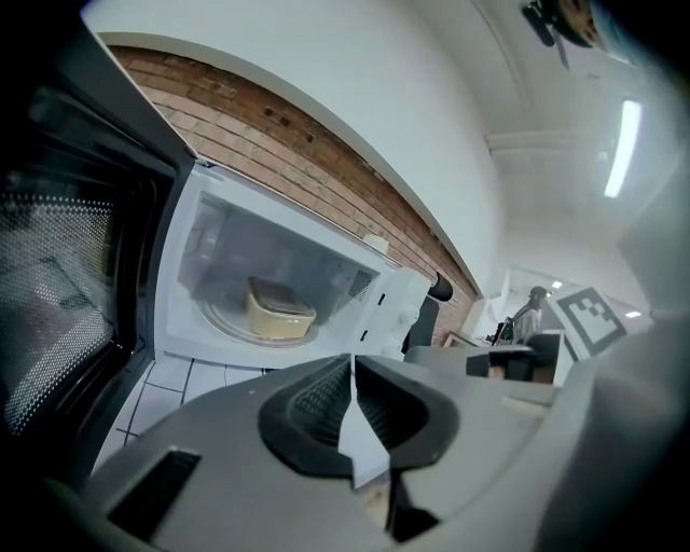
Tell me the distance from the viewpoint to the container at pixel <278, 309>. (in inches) 9.7
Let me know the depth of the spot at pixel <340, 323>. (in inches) 12.9
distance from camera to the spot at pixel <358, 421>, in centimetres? 20.7
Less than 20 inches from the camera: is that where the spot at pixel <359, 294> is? Yes
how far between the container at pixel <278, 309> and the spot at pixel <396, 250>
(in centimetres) 83.0
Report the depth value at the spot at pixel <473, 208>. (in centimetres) 110.6
